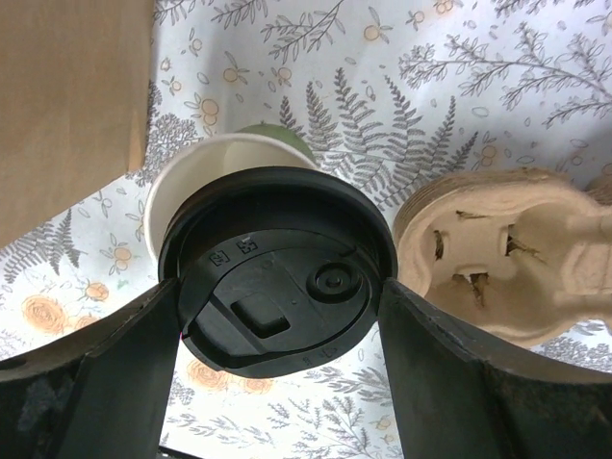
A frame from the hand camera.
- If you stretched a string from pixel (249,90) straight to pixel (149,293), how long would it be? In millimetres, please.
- Just about 181 millimetres.
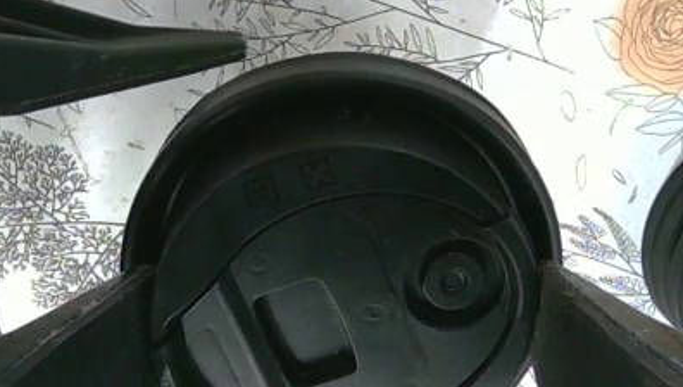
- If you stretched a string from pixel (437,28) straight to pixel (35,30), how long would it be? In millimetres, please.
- Just about 126 millimetres.
